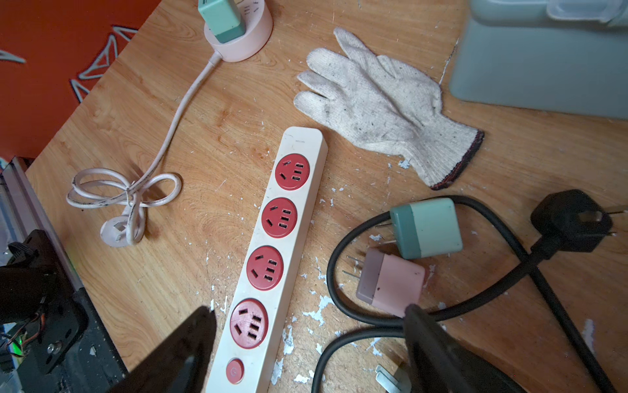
distance from fingertips to the green plug located at x=426, y=228 - 126 mm
Up/down (gripper camera) from the gripper's centerline to the white power strip located at x=243, y=367 - Down
the white power strip located at x=243, y=367 depth from viewpoint - 184 mm
gripper advance to level with the soiled white cotton glove located at x=439, y=143 - 145 mm
distance, fingertips to the black plug located at x=561, y=209 - 199 mm
